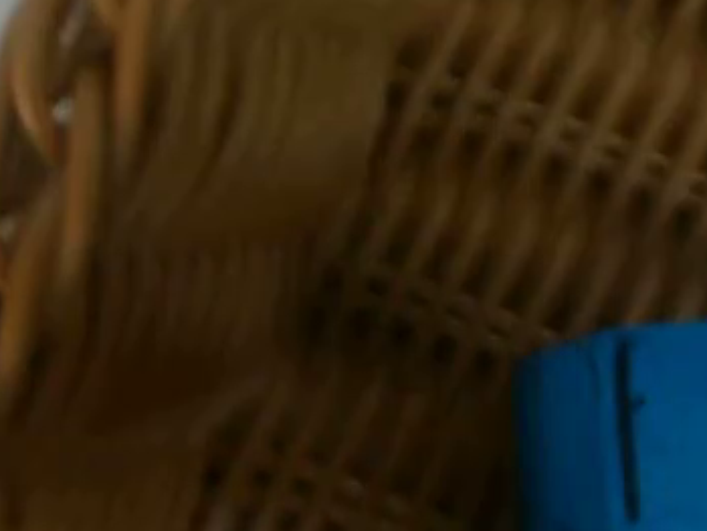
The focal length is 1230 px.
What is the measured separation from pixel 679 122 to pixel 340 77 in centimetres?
4.5

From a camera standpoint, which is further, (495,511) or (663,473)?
(495,511)

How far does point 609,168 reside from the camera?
164mm

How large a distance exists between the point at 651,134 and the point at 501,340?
0.03 metres

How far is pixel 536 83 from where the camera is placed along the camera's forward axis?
0.17 meters

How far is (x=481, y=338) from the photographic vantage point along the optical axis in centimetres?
16.4

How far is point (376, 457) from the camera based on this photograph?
6.59 inches

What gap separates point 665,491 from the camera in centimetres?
9.3

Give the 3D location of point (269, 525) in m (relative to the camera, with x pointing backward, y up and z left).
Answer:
(-0.171, -0.036, 0.012)

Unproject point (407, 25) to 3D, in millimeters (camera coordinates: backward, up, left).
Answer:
(-162, 31, -7)

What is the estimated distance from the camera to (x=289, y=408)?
173 millimetres

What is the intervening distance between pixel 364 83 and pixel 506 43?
2.0 centimetres

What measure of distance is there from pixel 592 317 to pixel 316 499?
0.149 feet

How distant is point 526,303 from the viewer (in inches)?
6.42

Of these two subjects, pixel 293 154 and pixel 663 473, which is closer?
pixel 663 473

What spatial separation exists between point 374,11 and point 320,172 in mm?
21

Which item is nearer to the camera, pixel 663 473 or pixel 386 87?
pixel 663 473

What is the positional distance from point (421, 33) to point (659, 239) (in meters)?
0.04

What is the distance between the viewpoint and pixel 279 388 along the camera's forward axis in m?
0.17

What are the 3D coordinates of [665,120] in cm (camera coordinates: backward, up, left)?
(-16.3, 1.9, -4.1)

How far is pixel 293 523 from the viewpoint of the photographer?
0.17 metres
